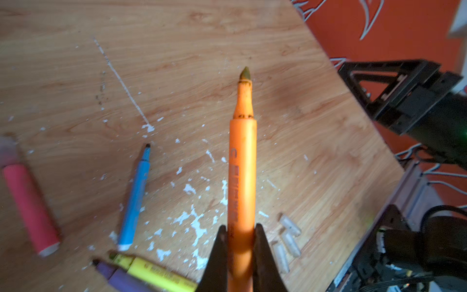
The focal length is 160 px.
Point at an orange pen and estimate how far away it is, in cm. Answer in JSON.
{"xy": [242, 149], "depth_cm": 8.6}
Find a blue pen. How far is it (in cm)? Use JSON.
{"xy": [132, 213], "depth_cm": 20.0}
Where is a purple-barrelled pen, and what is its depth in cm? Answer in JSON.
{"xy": [120, 280], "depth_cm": 17.8}
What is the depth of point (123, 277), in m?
0.18
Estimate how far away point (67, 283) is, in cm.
17.2
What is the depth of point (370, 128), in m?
0.47
